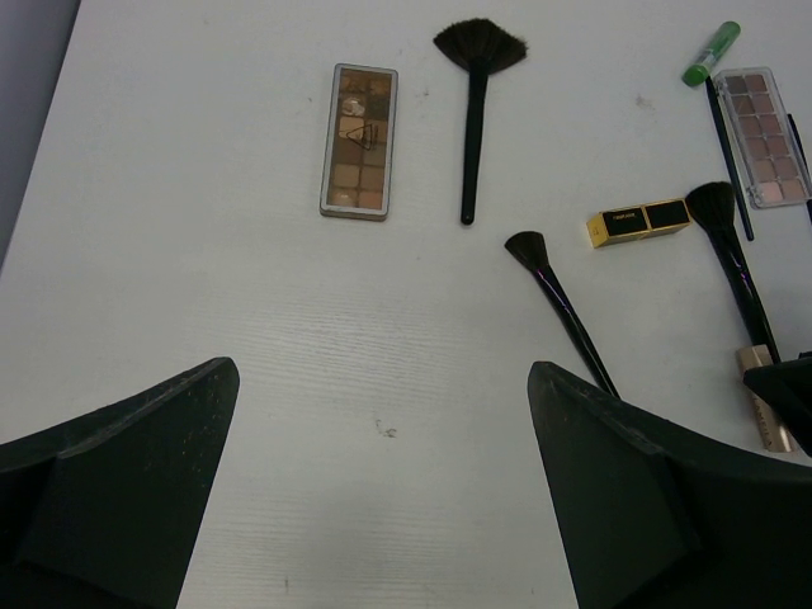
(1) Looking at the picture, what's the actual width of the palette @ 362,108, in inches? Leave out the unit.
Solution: 2
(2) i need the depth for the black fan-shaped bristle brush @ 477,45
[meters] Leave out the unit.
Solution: 0.41
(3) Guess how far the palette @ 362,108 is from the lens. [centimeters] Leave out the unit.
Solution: 39
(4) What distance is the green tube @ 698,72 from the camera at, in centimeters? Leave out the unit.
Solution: 42
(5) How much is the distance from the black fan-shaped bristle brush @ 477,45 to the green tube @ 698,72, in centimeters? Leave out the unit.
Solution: 19
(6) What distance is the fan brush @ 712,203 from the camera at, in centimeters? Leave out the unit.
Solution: 39
